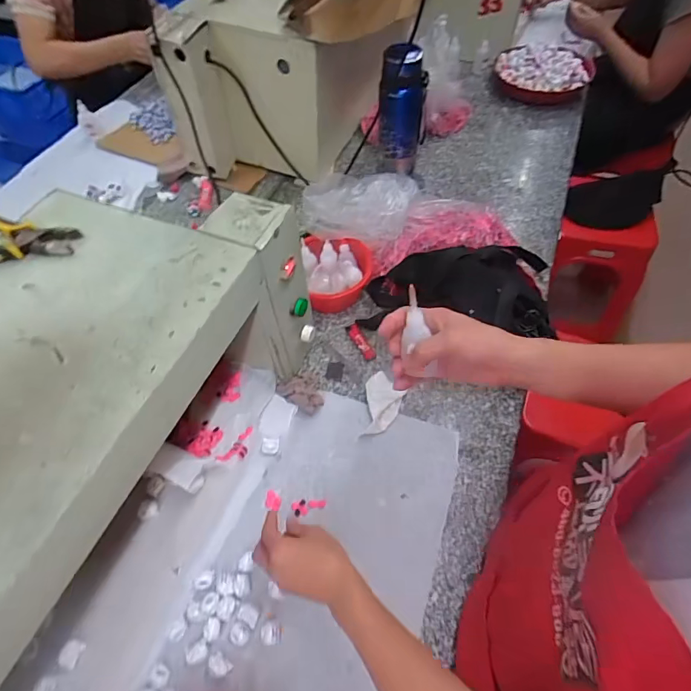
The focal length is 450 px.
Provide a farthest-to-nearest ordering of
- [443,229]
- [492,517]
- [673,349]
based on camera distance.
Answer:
1. [443,229]
2. [492,517]
3. [673,349]

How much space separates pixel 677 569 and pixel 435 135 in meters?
1.069

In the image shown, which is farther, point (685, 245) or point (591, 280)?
point (591, 280)

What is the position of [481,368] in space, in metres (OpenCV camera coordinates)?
(0.121, 0.020, 0.400)

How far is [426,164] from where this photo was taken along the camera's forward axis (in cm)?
102.5

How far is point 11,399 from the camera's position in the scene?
399 millimetres

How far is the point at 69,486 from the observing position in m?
0.354

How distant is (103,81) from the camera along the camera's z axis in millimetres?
1343

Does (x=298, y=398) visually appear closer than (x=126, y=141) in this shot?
Yes

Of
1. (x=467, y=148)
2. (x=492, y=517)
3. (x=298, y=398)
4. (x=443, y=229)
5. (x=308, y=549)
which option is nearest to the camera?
(x=308, y=549)

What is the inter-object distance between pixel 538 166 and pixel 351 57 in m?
0.495

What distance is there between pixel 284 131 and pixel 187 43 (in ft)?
0.793

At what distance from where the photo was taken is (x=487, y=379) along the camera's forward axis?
41.3 centimetres

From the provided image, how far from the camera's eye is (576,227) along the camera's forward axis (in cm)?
123.3

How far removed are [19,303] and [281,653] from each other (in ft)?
1.555

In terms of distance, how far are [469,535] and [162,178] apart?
3.209 ft

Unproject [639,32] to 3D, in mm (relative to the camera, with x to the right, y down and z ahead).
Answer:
(814, -867, 1242)

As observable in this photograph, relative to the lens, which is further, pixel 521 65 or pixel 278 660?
pixel 521 65

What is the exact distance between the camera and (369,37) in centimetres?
73.4

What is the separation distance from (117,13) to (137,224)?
4.082 ft

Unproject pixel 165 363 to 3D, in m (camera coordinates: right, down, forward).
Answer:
(-0.166, 0.017, 0.413)

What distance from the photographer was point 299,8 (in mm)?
773

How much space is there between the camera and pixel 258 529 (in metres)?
0.601
